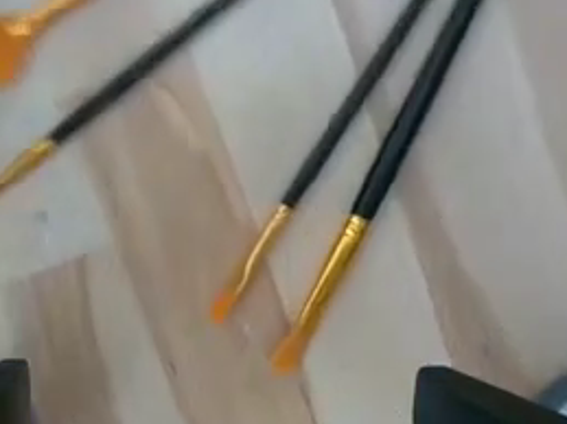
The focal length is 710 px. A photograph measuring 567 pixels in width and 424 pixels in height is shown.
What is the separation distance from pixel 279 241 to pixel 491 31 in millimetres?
86

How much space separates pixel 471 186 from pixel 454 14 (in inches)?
2.00

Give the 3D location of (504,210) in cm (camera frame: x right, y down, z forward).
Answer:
(6.5, 0.0, 22.9)

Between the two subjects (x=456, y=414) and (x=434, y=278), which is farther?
(x=434, y=278)

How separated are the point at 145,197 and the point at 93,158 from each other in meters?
0.020

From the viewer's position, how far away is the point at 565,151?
0.753 feet

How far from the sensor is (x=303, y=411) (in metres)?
0.229

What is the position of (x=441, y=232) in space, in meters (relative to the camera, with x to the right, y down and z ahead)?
(0.047, 0.007, 0.228)

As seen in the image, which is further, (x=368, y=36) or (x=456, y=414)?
(x=368, y=36)

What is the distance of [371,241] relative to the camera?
0.226 meters

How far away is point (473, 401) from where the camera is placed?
9.4 centimetres

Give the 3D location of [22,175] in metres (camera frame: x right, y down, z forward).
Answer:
(-0.082, -0.012, 0.214)

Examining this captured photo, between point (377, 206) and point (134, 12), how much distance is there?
9.4 cm

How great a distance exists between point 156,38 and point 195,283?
0.249 ft

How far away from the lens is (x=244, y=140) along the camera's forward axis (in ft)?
0.721

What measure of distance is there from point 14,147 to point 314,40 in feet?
0.318

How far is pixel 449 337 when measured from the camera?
0.760 ft

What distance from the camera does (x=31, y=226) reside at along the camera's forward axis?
21.6 cm

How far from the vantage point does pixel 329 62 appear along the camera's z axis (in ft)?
0.722

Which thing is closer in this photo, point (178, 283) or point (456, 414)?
point (456, 414)

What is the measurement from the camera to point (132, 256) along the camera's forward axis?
22.0 centimetres
